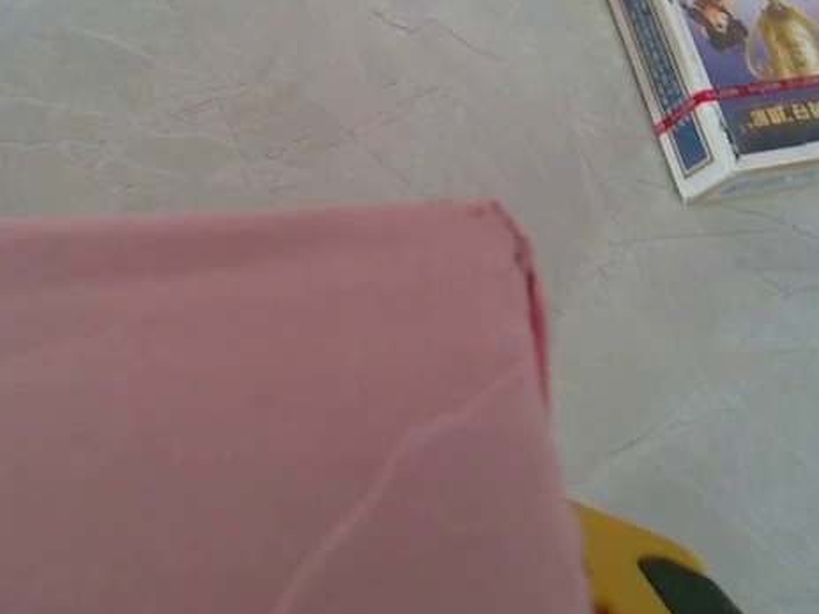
<question>Viewed in portrait after an anticlockwise quarter-turn, does the paper box at column 172, row 420 lie toward the bottom or top?
[1] bottom [2] top</question>
<answer>[1] bottom</answer>
<question>If you read the photo like a line of Hebrew text, does the paper box at column 172, row 420 come after or before the middle?
[1] after [2] before</question>
<answer>[1] after</answer>
